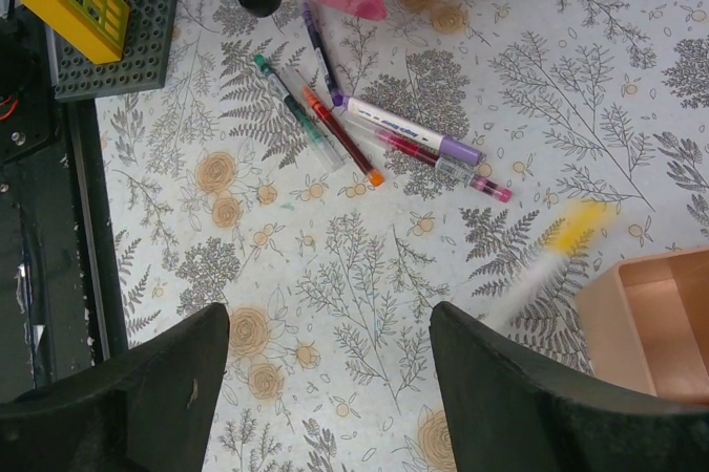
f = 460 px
Question: Which is nearer the gripper, the orange-capped pen near (321, 110) or the purple marker near (455, 149)?
Answer: Closer one's the purple marker.

